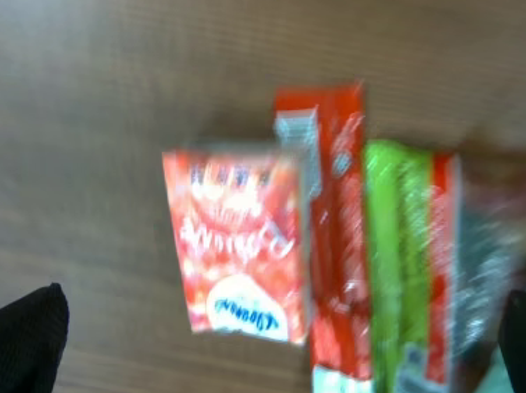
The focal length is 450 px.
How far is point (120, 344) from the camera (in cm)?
21.5
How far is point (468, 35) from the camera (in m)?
0.176
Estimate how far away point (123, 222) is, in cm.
20.0
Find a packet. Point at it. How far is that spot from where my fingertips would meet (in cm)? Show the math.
Where the fingertips would meet: pixel (282, 310), depth ≈ 9.5 cm
Packet: pixel (233, 188), depth ≈ 15.8 cm
Forward = object depth - fingertip depth = 15.8 - 9.5 = 6.3 cm
Right of the fingertips ≈ -1.7 cm
Down from the fingertips ≈ -2.0 cm
Total distance = √(forward² + right² + down²) = √(6.3² + (-1.7)² + (-2.0)²) = 6.8 cm
